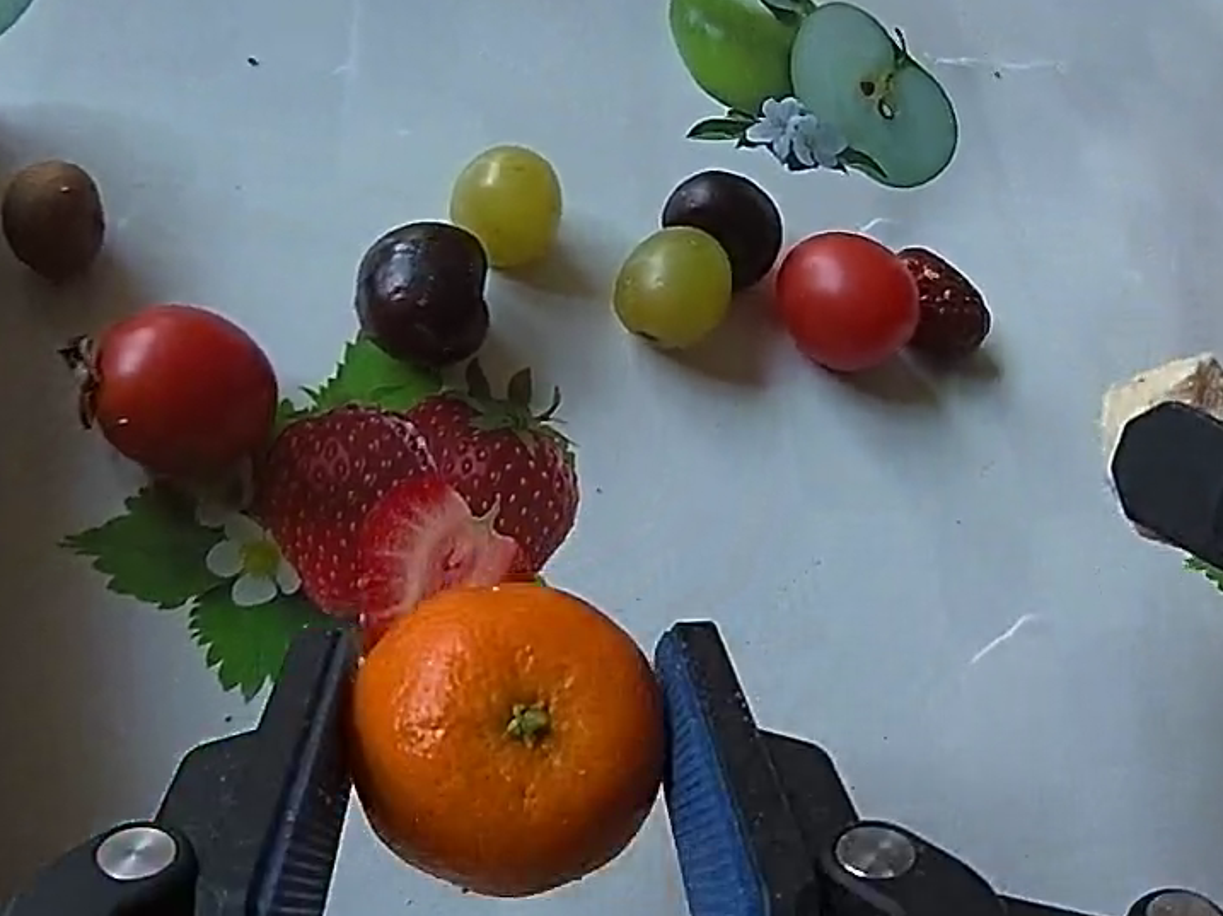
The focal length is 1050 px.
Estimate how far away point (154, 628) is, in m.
0.173
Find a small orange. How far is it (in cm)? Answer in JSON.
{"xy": [502, 707], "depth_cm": 10.2}
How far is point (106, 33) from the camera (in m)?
0.227
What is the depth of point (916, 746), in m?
0.189
